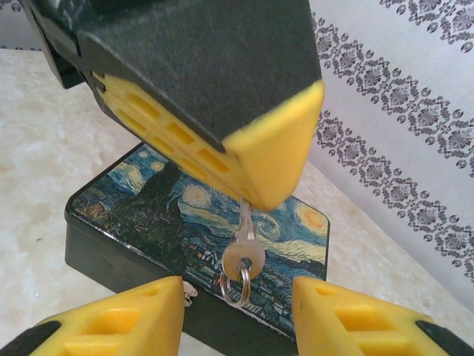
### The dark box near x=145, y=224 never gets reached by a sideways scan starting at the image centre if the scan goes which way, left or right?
Right

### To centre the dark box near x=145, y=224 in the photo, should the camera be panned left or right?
Left

